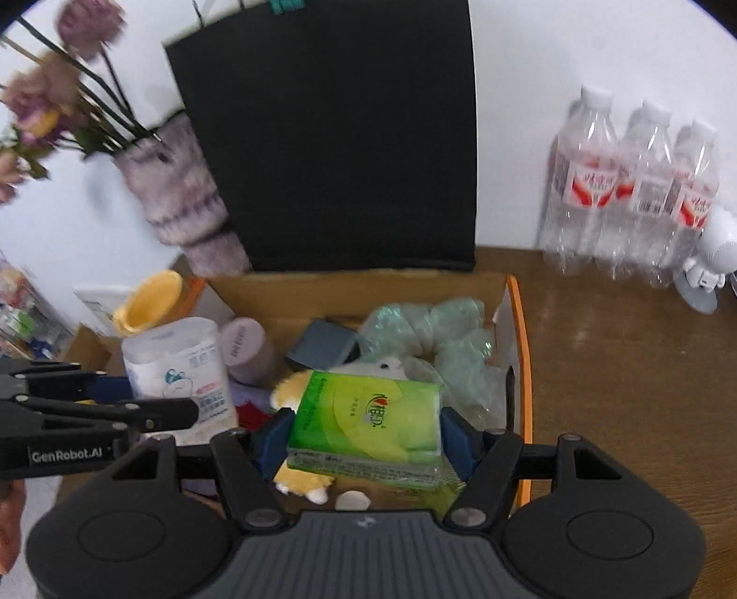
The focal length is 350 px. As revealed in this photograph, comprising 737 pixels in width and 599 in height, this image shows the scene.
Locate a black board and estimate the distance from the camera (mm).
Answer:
(329, 135), 260 mm

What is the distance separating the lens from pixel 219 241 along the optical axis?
426mm

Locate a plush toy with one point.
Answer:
(296,393)

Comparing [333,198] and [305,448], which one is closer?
[305,448]

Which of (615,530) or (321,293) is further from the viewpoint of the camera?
(321,293)

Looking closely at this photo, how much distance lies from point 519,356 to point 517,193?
22.1 centimetres

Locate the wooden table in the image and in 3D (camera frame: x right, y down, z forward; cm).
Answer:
(624, 345), at (28.4, 4.4, 30.6)

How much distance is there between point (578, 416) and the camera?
26.8cm

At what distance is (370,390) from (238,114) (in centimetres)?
25.9

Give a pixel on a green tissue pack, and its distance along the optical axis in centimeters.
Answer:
(367, 425), 12.5 centimeters

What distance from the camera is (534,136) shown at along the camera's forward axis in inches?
12.35

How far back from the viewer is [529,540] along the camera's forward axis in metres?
0.043

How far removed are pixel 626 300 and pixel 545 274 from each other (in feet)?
0.376

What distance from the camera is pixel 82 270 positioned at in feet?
2.533

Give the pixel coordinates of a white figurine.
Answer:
(712, 257)

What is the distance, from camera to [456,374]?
0.892 ft

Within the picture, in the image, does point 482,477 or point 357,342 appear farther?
point 357,342

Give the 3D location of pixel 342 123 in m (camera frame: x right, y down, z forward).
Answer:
(-0.020, -0.139, 0.249)

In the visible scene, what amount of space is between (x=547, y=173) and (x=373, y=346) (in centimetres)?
27.8

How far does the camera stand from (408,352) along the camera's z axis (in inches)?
11.48

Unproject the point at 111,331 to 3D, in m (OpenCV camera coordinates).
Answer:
(-0.949, 0.093, 1.027)

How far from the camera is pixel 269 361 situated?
0.332 meters

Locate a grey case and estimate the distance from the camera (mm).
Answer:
[322, 348], 325 mm
